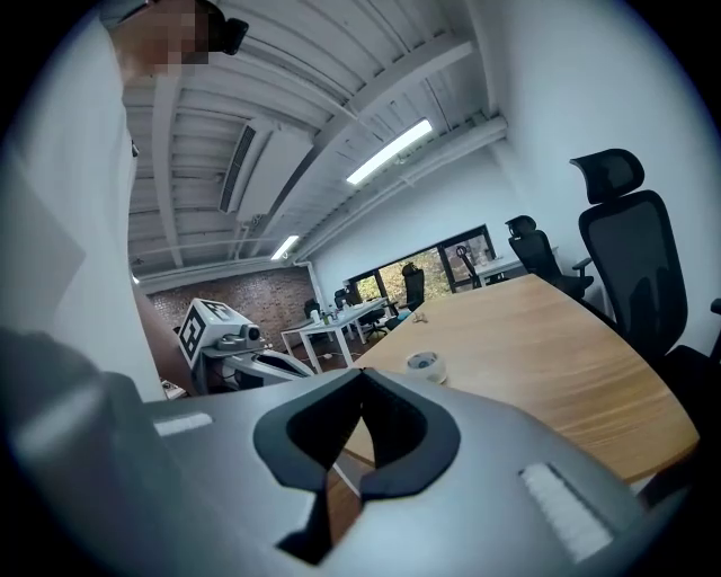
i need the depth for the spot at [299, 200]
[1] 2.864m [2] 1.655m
1
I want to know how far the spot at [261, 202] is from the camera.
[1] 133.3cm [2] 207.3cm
2
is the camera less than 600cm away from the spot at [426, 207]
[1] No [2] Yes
2
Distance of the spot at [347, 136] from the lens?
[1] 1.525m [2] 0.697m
1
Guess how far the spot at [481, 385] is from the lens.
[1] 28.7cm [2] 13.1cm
1
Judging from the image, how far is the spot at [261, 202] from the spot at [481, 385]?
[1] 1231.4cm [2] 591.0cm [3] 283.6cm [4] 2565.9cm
3
